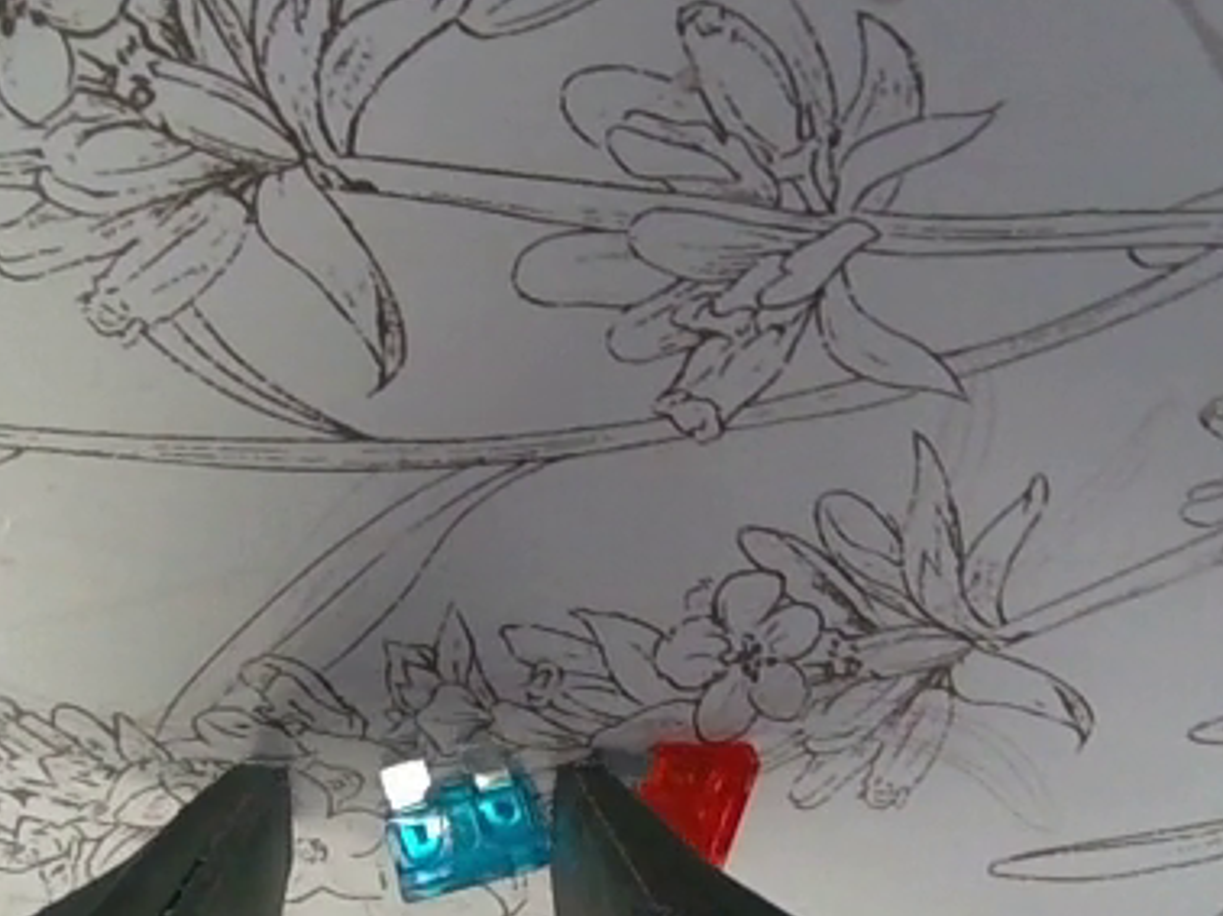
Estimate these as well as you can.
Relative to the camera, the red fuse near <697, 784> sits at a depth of 15.2 cm.
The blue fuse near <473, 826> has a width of 1.3 cm.
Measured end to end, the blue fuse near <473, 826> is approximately 1.8 cm.
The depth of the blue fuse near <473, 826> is 14.8 cm.
